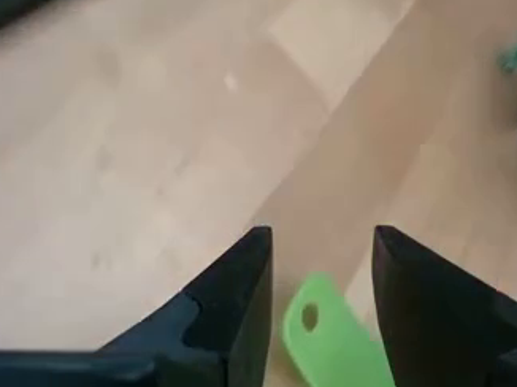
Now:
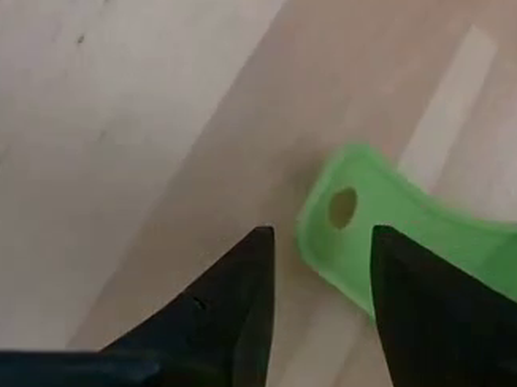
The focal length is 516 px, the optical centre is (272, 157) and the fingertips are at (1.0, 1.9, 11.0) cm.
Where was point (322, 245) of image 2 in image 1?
[297, 341]
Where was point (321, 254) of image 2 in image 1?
[296, 347]
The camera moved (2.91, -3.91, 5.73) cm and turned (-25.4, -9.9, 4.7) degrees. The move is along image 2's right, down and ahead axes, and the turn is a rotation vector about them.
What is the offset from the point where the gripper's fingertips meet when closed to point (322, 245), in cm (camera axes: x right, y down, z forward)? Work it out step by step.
In image 1: (297, 341)
Lens distortion: small
With the camera's turn undone = (297, 341) rotated by (25.4, 9.9, -4.7) degrees = (391, 100)
Shift in y = 100 - 245 = -145 px
Pixels from centre = 100 - 157 = -57 px
Depth = (focal length * move down - pixels from centre * move ahead) / shift = (516 * (-3.91) - (-57) * 5.73) / (-145) = (-2017.56 - (-326.61)) / (-145) = -1690.95 / (-145) = 11.7 cm
Right of the camera = (x - centre x) * depth / focal length = (322 - 272) * 11.7 / 516 = 1.1 cm
Down from the camera = (y - centre y) * depth / focal length = (245 - 157) * 11.7 / 516 = 2.0 cm
Offset = (right, down, depth) - fingertips = (1.1, 2.0, 11.7) - (1.0, 1.9, 11.0) = (0.1, 0.1, 0.7) cm
Between the fingers? maybe
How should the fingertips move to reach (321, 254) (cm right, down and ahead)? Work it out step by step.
In image 1: (296, 347)
Lens distortion: small
With the camera's turn undone = (296, 347) rotated by (25.4, 9.9, -4.7) degrees = (390, 105)
Shift in y = 105 - 254 = -149 px
Pixels from centre = 105 - 157 = -52 px
Depth = (focal length * move down - pixels from centre * move ahead) / shift = (516 * (-3.91) - (-52) * 5.73) / (-149) = (-2017.56 - (-297.96)) / (-149) = -1719.6 / (-149) = 11.5 cm
Right of the camera = (x - centre x) * depth / focal length = (321 - 272) * 11.5 / 516 = 1.1 cm
Down from the camera = (y - centre y) * depth / focal length = (254 - 157) * 11.5 / 516 = 2.2 cm
Offset = (right, down, depth) - fingertips = (1.1, 2.2, 11.5) - (1.0, 1.9, 11.0) = (0.1, 0.3, 0.5) cm
Between the fingers? yes
